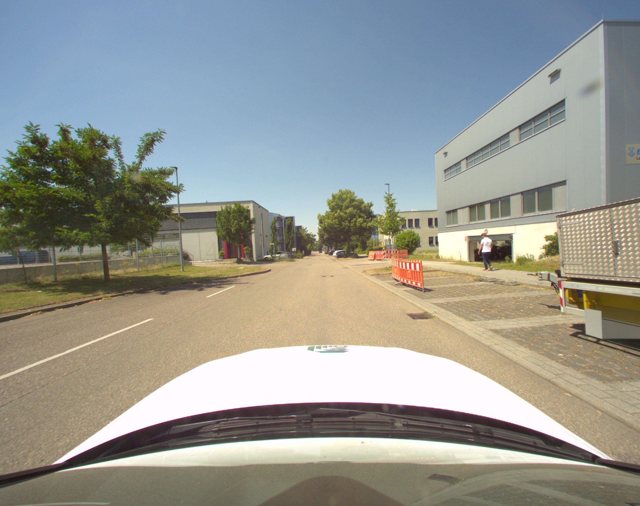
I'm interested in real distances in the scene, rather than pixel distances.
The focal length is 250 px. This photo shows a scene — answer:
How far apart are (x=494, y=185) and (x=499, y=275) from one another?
1401 centimetres

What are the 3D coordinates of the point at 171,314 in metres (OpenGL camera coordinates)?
(-4.12, -1.68, -7.01)

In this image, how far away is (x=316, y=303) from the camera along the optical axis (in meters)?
7.66

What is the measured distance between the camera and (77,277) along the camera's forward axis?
42.5ft

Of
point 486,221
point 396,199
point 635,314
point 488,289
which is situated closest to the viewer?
point 635,314

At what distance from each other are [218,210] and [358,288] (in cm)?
3522

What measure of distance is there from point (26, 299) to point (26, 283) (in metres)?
3.96

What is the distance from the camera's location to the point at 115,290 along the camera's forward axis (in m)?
10.7

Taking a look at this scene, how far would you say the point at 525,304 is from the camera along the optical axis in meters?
6.11

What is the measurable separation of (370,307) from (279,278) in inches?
381

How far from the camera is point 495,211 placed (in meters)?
20.8

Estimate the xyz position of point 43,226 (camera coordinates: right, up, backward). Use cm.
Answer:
(-1030, 97, -946)

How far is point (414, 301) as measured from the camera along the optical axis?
7184 mm

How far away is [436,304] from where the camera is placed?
22.3ft

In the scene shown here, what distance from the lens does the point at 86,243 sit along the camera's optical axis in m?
9.52

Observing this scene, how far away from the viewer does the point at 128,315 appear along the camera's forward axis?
6.97m

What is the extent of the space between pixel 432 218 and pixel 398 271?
3901 cm

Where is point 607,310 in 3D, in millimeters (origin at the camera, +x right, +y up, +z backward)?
(4258, -832, -3598)

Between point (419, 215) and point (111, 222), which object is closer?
point (111, 222)

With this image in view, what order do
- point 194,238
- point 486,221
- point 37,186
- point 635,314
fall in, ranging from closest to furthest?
point 635,314
point 37,186
point 486,221
point 194,238

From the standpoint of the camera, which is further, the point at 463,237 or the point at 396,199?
the point at 463,237

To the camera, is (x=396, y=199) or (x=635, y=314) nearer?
(x=635, y=314)

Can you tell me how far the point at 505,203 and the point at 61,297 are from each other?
2716cm
